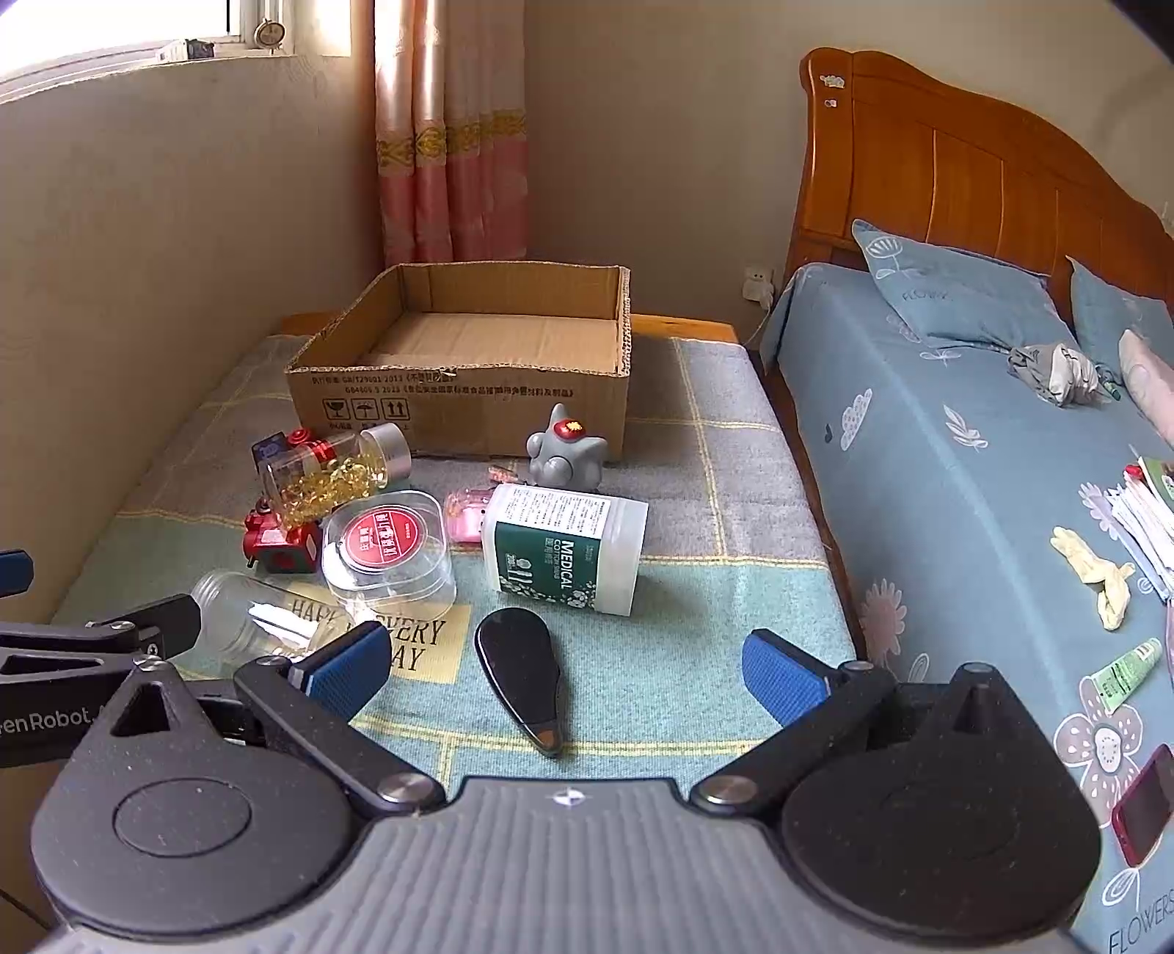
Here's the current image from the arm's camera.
Which way, left or right, is the correct direction to pan the camera to centre the wooden headboard at 919,157?
right
From the point of view of a person staring straight into this camera, is the blue pillow at 952,296 toward their right or left?
left
